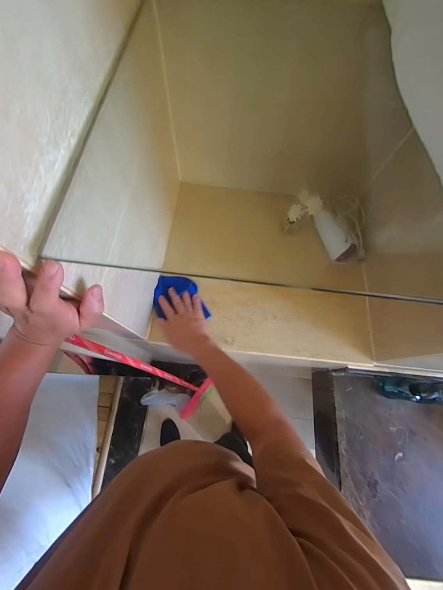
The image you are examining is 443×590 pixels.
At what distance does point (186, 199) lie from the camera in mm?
749

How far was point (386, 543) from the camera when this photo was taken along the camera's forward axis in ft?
2.069

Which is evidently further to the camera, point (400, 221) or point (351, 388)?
point (351, 388)

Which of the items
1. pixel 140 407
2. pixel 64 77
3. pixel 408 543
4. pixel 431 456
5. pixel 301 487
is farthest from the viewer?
pixel 140 407

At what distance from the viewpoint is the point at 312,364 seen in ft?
2.758

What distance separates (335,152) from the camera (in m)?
0.665

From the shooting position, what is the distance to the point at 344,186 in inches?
27.02

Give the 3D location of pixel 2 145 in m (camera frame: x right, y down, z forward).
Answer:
(-0.167, -0.114, 0.178)

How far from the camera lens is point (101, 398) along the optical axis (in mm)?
1329

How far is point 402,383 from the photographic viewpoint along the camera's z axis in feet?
2.331

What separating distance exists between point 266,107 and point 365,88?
0.246 m

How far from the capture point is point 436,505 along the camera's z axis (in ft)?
2.184

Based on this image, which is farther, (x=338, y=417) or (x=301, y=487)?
(x=338, y=417)

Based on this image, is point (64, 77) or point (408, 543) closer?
point (64, 77)

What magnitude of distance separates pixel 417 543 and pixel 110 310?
0.986 m

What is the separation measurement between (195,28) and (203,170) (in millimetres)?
304

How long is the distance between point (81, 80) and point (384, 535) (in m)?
1.133

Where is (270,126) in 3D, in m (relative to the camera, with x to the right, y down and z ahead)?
(0.147, -0.500, 0.691)

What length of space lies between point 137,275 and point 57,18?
0.336m

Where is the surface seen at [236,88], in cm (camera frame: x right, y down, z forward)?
(4.0, -56.3, 63.3)

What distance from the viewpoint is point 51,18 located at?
0.207m

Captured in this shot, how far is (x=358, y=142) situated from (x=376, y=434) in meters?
0.870

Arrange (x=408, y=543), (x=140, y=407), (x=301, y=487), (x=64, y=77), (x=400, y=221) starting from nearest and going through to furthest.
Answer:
(x=64, y=77)
(x=301, y=487)
(x=400, y=221)
(x=408, y=543)
(x=140, y=407)
